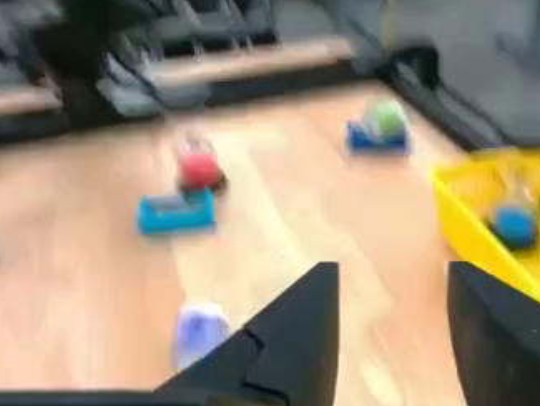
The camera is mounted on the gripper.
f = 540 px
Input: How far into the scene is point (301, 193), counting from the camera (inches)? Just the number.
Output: 20
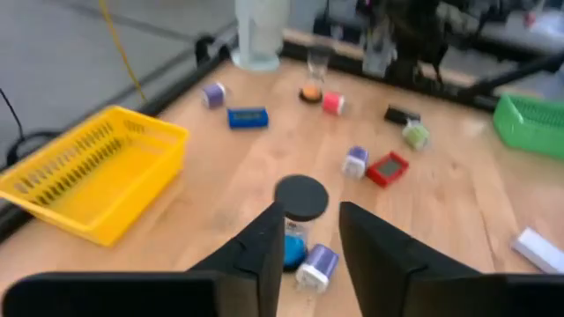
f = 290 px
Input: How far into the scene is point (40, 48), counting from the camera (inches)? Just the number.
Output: 84
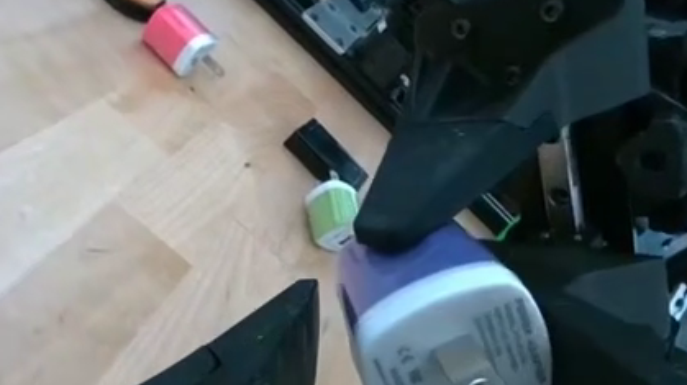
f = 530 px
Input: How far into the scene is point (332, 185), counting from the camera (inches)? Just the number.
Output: 13
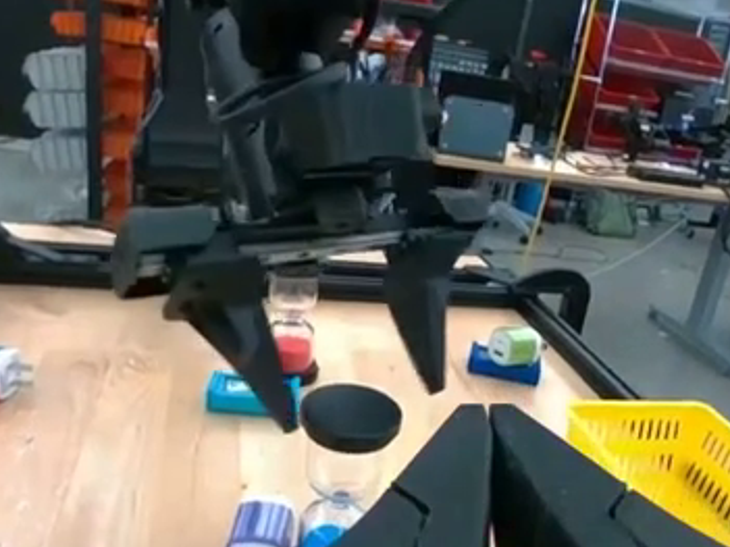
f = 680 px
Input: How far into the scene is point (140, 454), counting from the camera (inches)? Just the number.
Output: 16
